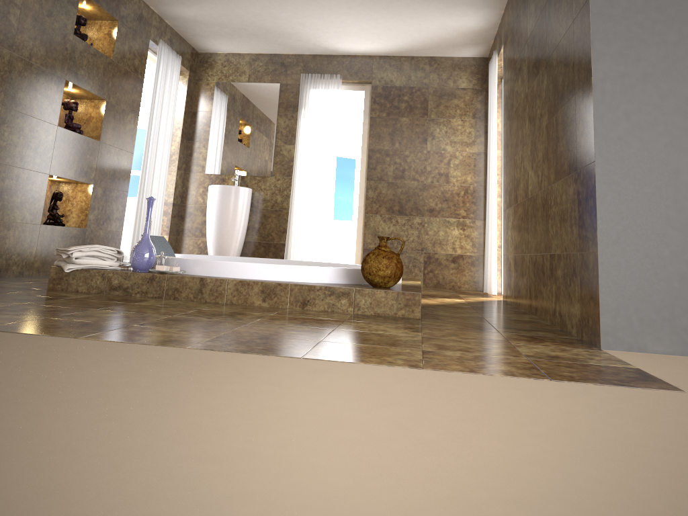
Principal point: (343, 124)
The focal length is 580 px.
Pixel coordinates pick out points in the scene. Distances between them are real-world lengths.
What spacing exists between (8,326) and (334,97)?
4.87 metres

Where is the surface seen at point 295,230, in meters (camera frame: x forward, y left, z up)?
(6.22, 0.51, -1.14)

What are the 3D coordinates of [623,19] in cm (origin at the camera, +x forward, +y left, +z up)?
(245, -118, 44)

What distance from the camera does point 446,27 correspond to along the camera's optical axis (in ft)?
18.6

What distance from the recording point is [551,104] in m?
3.14

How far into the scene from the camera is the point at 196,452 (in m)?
0.84

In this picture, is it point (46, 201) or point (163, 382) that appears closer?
point (163, 382)

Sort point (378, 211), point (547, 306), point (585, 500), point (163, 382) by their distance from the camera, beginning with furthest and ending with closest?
point (378, 211) > point (547, 306) > point (163, 382) > point (585, 500)

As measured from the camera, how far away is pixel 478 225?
6.03 m

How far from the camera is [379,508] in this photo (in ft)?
2.26

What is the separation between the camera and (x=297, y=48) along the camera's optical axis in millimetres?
6502

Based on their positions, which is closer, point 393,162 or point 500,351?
point 500,351

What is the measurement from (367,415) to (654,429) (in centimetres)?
55

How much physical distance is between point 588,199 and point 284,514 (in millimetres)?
2051

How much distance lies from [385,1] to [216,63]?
2516mm

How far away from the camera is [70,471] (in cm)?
74

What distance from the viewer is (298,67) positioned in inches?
262

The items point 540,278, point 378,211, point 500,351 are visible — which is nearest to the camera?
point 500,351

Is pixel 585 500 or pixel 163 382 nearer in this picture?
pixel 585 500

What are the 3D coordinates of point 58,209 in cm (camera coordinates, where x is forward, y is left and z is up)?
(442, 217, -65)

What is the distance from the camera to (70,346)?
1.58 meters

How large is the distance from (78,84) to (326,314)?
289 centimetres

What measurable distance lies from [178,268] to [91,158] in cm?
198
